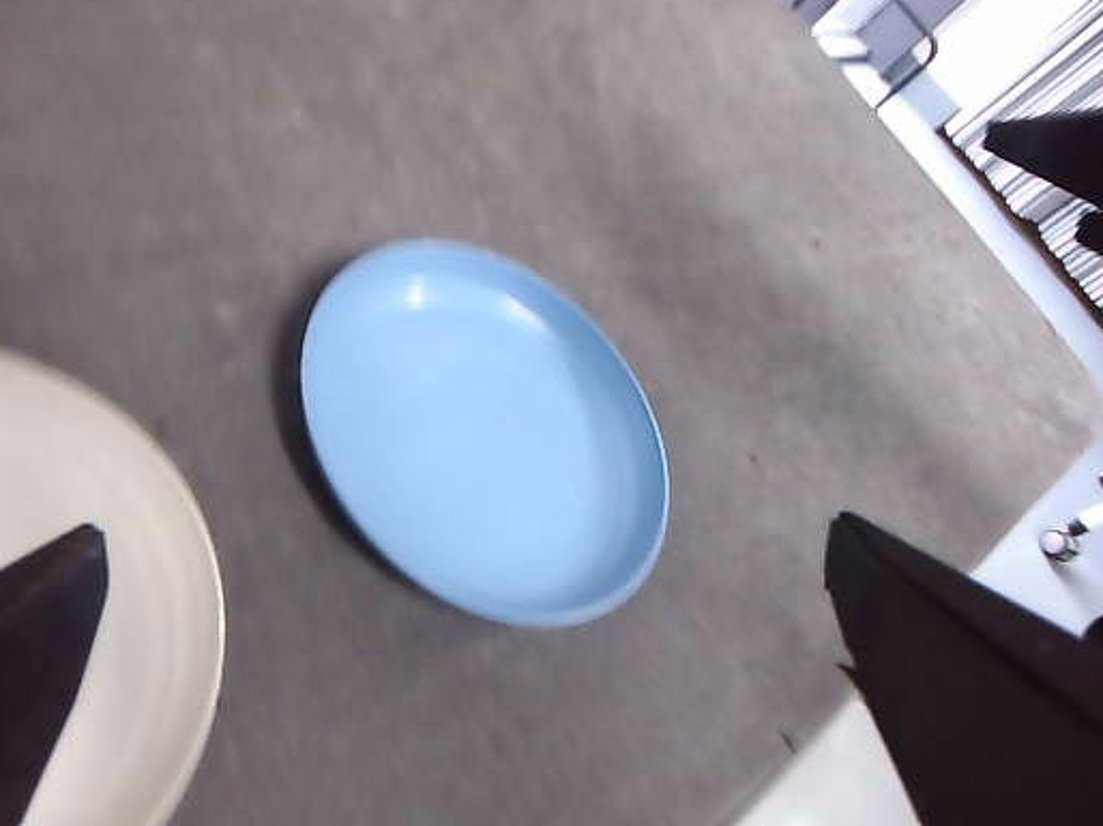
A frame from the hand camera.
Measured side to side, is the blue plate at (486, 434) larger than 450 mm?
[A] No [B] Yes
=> A
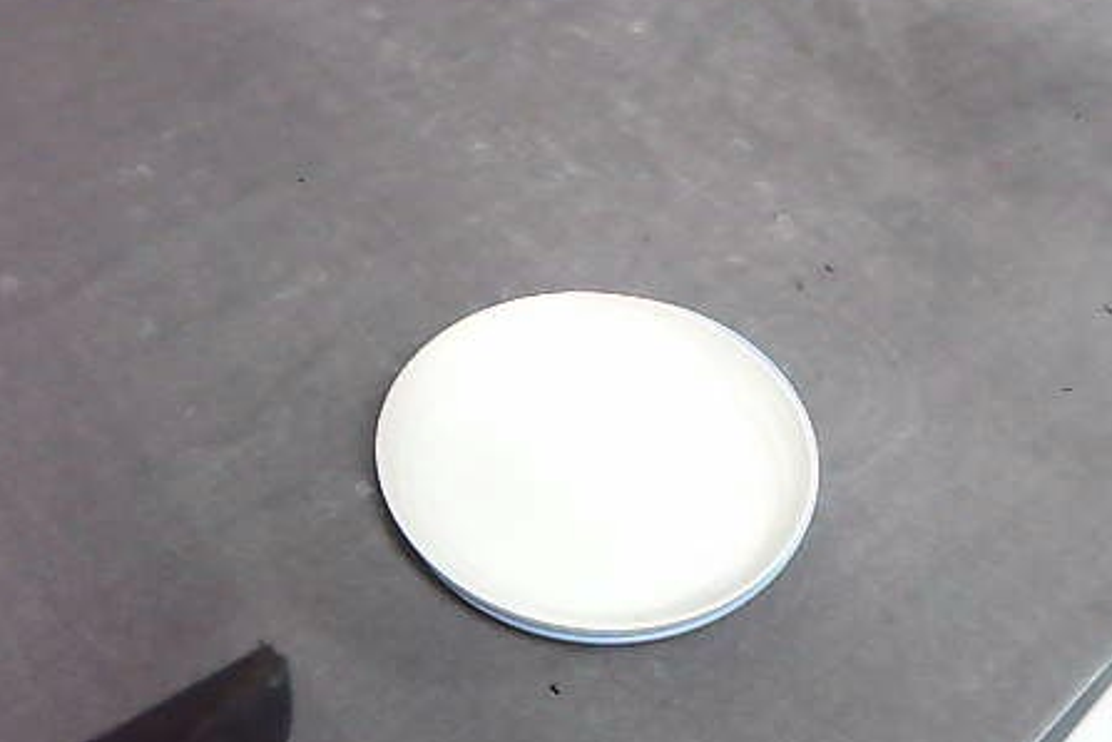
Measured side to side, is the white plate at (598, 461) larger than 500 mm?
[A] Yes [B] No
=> B
